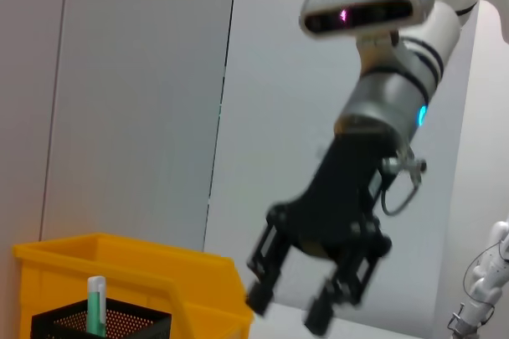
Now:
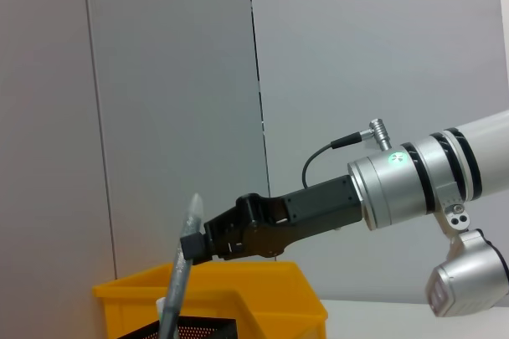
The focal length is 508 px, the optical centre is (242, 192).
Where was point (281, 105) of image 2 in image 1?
[243, 94]
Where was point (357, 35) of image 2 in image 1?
[333, 44]
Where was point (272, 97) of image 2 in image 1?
[236, 84]
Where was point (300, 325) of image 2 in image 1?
[224, 323]
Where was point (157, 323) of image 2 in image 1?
[85, 303]
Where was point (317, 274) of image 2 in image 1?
[242, 269]
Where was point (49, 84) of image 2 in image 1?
[11, 16]
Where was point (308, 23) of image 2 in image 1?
[288, 20]
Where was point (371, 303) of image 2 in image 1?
[288, 308]
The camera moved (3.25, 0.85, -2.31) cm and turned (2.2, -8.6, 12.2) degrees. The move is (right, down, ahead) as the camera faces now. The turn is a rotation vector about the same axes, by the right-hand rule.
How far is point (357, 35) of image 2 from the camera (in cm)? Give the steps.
In image 1: (333, 44)
Lens distortion: small
Corrected for the turn = (333, 44) rotated by (-2.2, 8.6, -12.2) degrees = (380, 36)
Shift in x = 380 - 357 = 23 px
Pixels from centre = 380 - 242 = 138 px
Depth = (focal length * move right - pixels from centre * move ahead) / shift = (508 * 3.25 - 138 * (-2.31)) / 23 = (1651 - (-318.78)) / 23 = 1969.78 / 23 = 85.6 cm
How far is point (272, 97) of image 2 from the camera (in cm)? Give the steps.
In image 1: (236, 84)
Lens distortion: small
Corrected for the turn = (236, 84) rotated by (-2.2, 8.6, -12.2) degrees = (291, 99)
Shift in x = 291 - 272 = 19 px
Pixels from centre = 291 - 242 = 49 px
Depth = (focal length * move right - pixels from centre * move ahead) / shift = (508 * 3.25 - 49 * (-2.31)) / 19 = (1651 - (-113.19)) / 19 = 1764.19 / 19 = 92.9 cm
